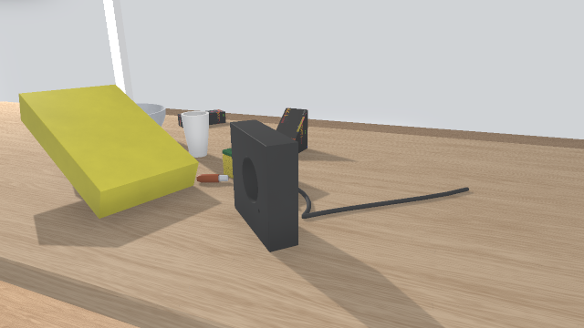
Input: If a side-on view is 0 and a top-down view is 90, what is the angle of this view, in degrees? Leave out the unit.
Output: 18
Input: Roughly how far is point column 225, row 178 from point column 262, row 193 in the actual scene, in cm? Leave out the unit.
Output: 19.3
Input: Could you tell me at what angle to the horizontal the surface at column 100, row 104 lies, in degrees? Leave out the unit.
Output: 24
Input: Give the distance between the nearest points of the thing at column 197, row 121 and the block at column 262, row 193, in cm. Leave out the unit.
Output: 22.3
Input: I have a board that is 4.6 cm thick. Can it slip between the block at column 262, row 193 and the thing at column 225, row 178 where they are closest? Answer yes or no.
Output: Yes.
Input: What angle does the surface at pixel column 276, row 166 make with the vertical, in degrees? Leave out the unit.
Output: 0
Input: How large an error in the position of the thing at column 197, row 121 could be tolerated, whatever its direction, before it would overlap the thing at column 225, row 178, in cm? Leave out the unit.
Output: 12.1
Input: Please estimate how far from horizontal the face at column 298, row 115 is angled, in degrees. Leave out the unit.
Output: 42
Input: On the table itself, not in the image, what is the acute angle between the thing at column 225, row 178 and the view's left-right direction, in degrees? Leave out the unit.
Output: 1
